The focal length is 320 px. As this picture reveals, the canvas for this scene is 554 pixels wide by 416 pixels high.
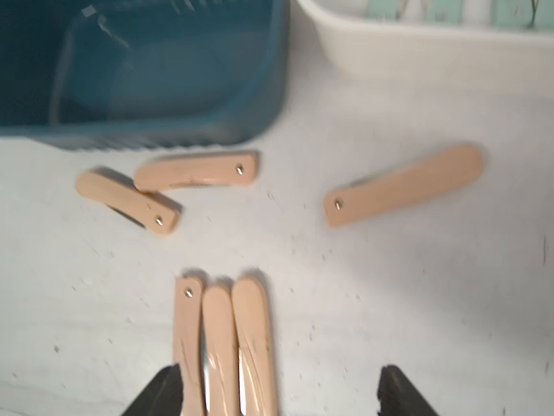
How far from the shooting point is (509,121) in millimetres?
200

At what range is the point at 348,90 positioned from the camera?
0.762ft

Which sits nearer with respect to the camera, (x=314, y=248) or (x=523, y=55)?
(x=523, y=55)

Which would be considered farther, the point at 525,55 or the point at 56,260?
the point at 56,260

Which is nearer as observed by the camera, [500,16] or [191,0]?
[500,16]

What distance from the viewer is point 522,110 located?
0.20 m

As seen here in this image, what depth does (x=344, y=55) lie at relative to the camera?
20.7cm

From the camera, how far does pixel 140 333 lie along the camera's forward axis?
23.9 cm

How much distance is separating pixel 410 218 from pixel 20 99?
314 mm

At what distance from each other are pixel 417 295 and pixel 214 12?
26.0 centimetres

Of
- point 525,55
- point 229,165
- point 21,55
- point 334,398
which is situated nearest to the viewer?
point 525,55

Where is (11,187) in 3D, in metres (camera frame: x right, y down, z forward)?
(-0.247, -0.018, 0.303)

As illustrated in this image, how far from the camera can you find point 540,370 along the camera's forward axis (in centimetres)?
17.3

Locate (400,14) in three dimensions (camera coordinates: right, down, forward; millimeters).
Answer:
(88, -128, 226)

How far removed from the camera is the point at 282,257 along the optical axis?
22.2cm

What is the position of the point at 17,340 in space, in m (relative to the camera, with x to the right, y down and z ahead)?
(-0.210, 0.100, 0.267)

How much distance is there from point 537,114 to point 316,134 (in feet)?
0.45

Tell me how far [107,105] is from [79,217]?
94 millimetres

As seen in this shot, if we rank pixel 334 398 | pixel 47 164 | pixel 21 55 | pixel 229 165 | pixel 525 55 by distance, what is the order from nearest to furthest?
pixel 525 55 → pixel 334 398 → pixel 229 165 → pixel 21 55 → pixel 47 164

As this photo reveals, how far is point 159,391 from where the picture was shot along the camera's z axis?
8.3 centimetres

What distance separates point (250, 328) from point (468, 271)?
0.14m

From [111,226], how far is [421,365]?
24.1 cm

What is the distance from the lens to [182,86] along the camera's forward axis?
269 mm
